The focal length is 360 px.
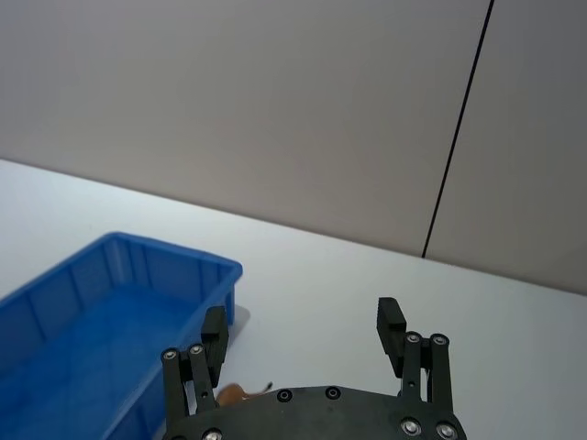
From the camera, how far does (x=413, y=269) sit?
20.47 inches

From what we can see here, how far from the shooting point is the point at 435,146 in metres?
0.478

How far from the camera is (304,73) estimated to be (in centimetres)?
49.9

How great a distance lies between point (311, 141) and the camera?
53.8cm

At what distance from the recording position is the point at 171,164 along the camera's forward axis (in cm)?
64.9

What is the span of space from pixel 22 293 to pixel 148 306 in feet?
0.411

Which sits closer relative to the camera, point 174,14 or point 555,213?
point 555,213

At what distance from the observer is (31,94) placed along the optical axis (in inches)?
27.30

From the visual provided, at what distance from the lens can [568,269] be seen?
0.480 m

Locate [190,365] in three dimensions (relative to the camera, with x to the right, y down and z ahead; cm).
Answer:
(-3.9, 5.5, 13.7)

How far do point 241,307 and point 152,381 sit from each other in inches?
6.94

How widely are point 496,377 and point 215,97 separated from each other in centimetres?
51.8

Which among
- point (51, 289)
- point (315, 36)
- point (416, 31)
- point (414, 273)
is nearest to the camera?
point (51, 289)

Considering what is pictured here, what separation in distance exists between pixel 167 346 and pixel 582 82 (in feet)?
1.737

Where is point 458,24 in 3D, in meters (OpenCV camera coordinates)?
(0.193, -0.227, 0.413)

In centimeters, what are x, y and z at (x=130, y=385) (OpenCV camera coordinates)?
(-14.8, 15.3, 33.1)

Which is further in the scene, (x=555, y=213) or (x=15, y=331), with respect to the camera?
(x=555, y=213)

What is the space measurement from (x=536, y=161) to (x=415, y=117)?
0.156 meters

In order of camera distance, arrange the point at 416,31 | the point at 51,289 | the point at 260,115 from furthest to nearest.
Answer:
the point at 260,115, the point at 416,31, the point at 51,289

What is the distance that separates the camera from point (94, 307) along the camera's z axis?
0.411 metres

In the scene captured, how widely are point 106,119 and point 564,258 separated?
0.762 meters

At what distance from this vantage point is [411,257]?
1.794ft

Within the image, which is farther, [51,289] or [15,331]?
[51,289]
